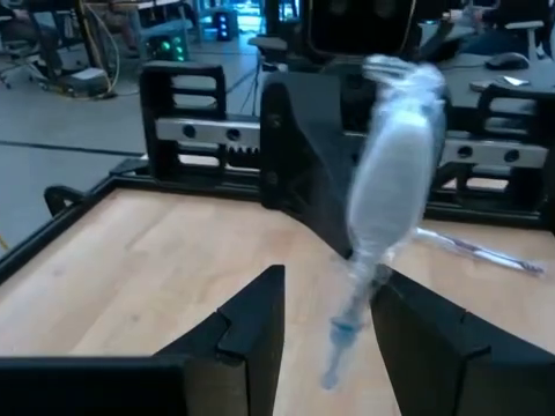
**Is pixel (398, 145) nearer to the point the photo was taken from than pixel (335, 273)?**
yes

**Pixel (450, 221) is how far from the camera?**
0.556 m

**What distance is there between pixel (398, 145) and pixel (472, 39)?**
1.361 m

**How far does pixel (116, 73) lie from the point of view of this shot?**
4.260 m

**Pixel (137, 292) is how far from the camera?**
0.462 m

